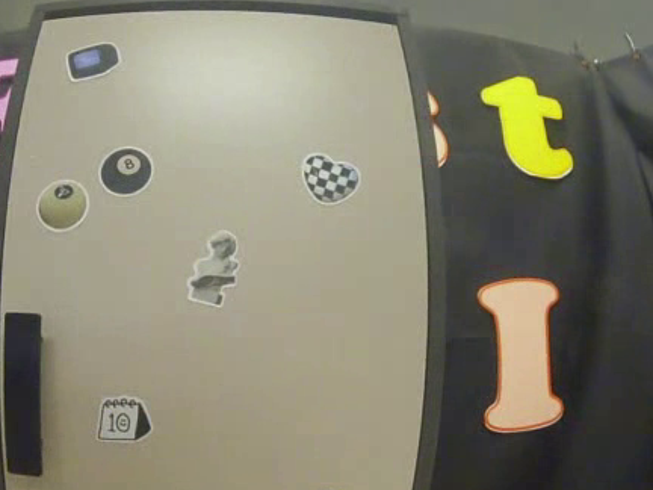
Q: distance camera the tall pale shoe cabinet located at x=216, y=345
(Unit: centimetres) Format: JSON
A: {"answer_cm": 35.1}
Q: What distance is the dark vertical handle located at x=21, y=390 from the camera at in centimetres? Format: JSON
A: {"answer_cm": 29.2}
Q: Between pixel x=177, y=334 and pixel x=600, y=224, how much farther out is the latter in centimetres? Format: JSON
A: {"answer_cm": 58.3}
Q: What's the z-distance of pixel x=566, y=322 from the camera in centimetres? Format: JSON
A: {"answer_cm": 90.4}
Q: Check: pixel x=563, y=274 nearer than 220 centimeters to camera? Format: JSON
A: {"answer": true}
Q: Please determine how far apart the tall pale shoe cabinet located at x=216, y=345 and pixel x=553, y=455 are. (Unit: centimetres) Format: JSON
A: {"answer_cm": 82.2}
